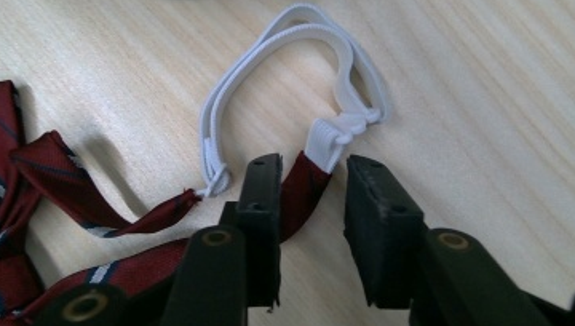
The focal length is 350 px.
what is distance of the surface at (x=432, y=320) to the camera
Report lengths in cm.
7

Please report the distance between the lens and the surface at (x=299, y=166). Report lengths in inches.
4

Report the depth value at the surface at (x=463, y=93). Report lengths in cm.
12

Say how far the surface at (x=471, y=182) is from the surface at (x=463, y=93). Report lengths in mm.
30

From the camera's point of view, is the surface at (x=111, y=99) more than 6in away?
no

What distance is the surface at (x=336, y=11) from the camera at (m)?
0.11

